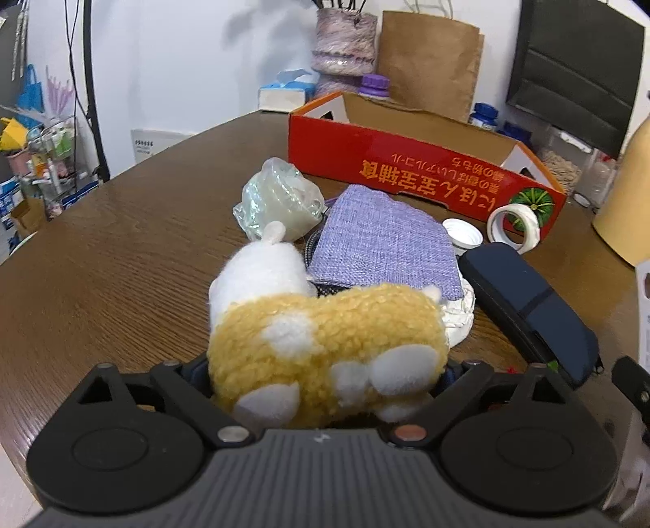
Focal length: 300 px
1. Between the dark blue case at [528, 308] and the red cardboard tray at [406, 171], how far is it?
7.5 inches
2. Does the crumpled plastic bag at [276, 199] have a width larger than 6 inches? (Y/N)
N
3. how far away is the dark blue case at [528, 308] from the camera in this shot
7.0 inches
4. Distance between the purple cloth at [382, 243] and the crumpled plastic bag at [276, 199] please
3.1 inches
